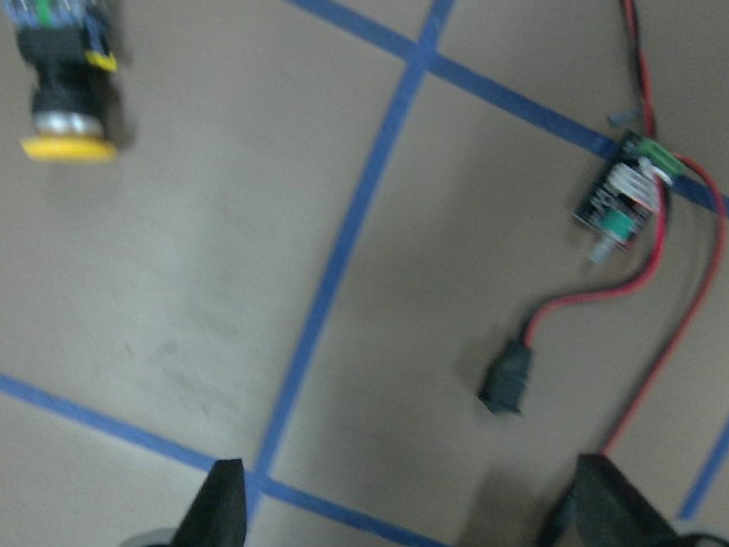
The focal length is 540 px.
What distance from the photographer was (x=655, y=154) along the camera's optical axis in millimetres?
263

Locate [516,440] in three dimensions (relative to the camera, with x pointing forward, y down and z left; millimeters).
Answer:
(290, 89, -81)

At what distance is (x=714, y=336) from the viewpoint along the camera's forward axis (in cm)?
28.1

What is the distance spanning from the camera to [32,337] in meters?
0.281

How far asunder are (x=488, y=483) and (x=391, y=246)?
13.9 centimetres

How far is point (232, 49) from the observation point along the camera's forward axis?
0.258 meters

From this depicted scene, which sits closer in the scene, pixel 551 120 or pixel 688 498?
pixel 551 120

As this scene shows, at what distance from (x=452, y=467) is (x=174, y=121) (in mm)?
228

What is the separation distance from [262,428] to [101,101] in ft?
0.599

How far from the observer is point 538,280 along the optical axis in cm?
27.5

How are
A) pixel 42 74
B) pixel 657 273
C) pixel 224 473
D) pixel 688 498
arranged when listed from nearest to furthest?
pixel 224 473
pixel 42 74
pixel 657 273
pixel 688 498

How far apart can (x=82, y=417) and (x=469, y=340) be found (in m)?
0.209

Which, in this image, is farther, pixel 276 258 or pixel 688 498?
pixel 688 498

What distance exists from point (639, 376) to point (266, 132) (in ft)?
0.750

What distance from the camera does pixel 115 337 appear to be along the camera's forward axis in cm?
28.3

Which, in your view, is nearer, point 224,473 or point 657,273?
point 224,473

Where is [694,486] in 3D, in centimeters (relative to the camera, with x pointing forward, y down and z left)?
(29.5, 11.6, -18.0)

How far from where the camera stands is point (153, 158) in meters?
0.266

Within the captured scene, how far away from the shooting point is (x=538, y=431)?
0.289 m

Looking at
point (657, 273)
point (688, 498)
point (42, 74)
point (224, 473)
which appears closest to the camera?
point (224, 473)

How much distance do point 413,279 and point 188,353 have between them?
0.405 feet

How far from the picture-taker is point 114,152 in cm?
26.5

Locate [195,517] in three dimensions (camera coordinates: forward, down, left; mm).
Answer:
(116, 52, 36)
